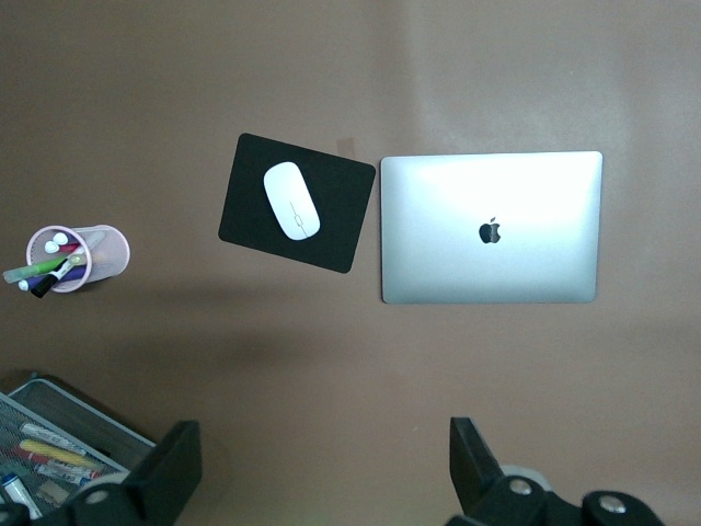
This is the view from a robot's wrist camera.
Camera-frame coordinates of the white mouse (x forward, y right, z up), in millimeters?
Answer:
(599, -100, 122)
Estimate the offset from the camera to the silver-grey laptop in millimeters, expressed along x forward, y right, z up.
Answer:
(595, 199, 56)
